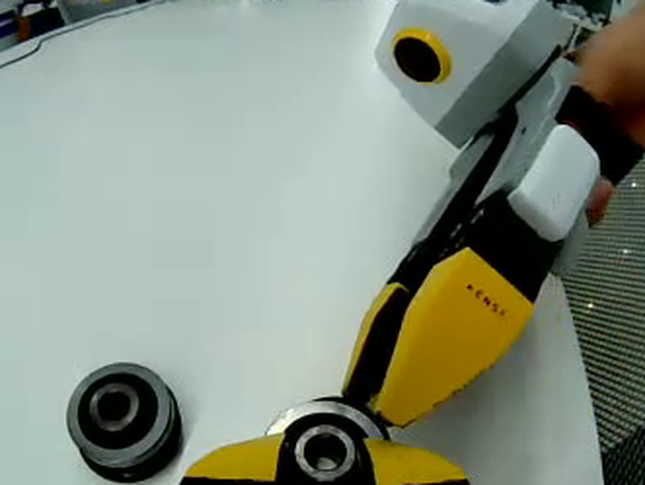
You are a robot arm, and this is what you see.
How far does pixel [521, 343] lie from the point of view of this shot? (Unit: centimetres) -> 17.9 cm
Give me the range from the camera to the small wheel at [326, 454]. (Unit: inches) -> 4.8 in
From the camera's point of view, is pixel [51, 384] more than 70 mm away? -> yes
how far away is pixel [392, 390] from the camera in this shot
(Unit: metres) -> 0.098 m
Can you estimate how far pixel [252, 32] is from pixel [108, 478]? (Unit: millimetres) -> 751 mm
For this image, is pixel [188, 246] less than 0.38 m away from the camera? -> yes
